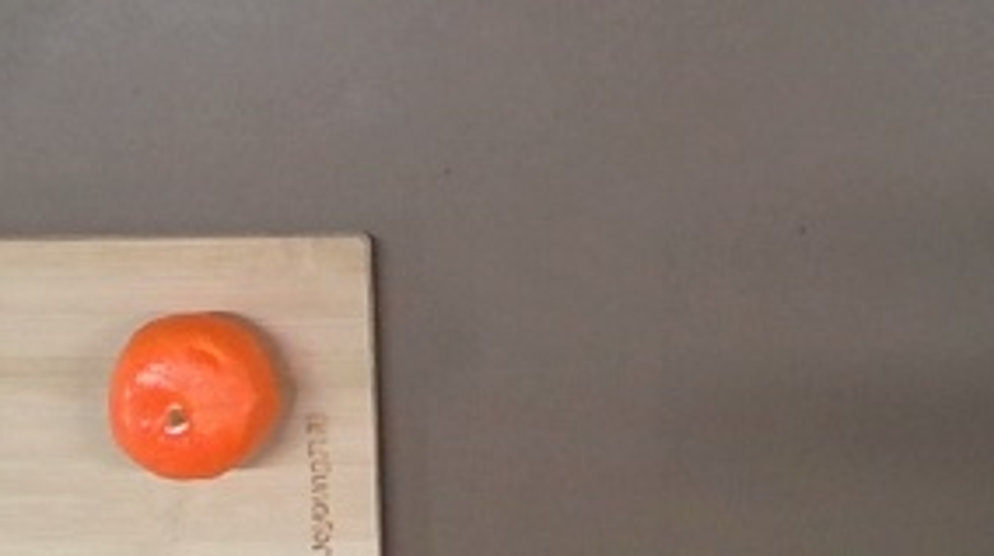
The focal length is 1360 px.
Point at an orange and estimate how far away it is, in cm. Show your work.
Location: (194, 396)
Endpoints: (110, 395), (281, 395)
Size in the image = 281 − 110 = 171 px
Real size ≈ 7.4 cm
Distance = focal length × real size ÷ size in the image = 1360 × 7.4 ÷ 171 = 58.9 cm
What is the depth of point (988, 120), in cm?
62.3
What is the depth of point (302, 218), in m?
0.65
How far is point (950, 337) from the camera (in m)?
0.64
